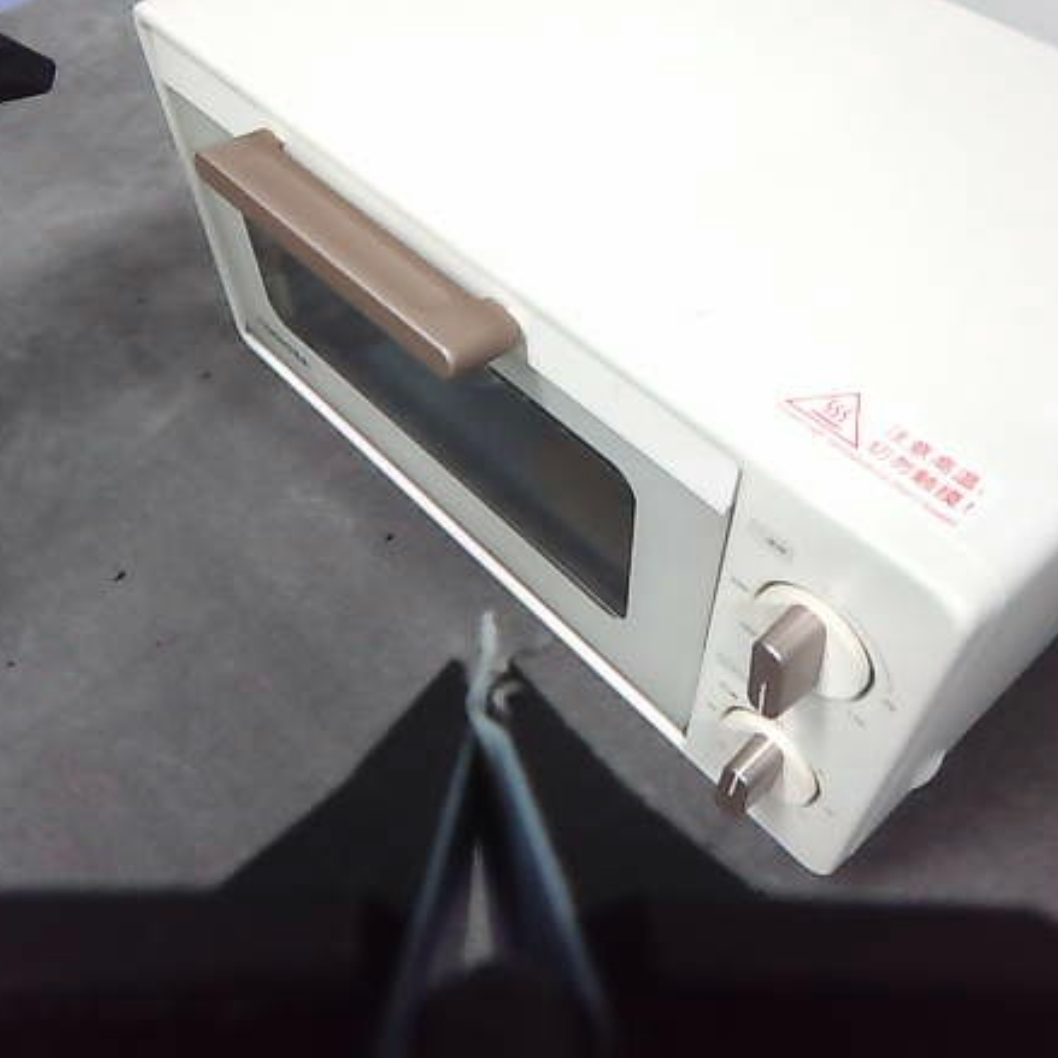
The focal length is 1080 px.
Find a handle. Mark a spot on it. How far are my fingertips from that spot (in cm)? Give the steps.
Where the fingertips would meet: pixel (483, 685), depth ≈ 13.4 cm
Handle: pixel (357, 251), depth ≈ 33.7 cm
Ahead = object depth − fingertip depth = 33.7 − 13.4 = 20.3 cm
Right of the fingertips ≈ -3.9 cm
Down from the fingertips ≈ -9.6 cm
Total distance = √(ahead² + right² + down²) = √(20.3² + (-3.9)² + (-9.6)²) = 22.8 cm
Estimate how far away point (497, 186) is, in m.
0.335
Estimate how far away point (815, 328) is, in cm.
28.7
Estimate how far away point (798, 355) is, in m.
0.281
